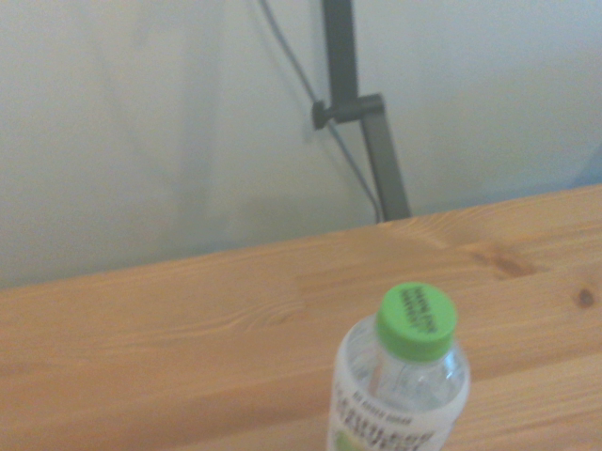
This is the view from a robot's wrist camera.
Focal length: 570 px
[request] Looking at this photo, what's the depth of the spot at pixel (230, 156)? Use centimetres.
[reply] 78.7 cm
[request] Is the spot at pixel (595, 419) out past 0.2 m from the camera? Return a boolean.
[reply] True
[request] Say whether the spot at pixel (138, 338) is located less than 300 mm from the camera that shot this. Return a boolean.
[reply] False
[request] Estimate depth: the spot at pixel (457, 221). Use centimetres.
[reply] 51.6 cm
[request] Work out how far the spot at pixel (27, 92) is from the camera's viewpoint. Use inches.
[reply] 25.7 in
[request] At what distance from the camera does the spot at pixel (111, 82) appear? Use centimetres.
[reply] 66.6 cm
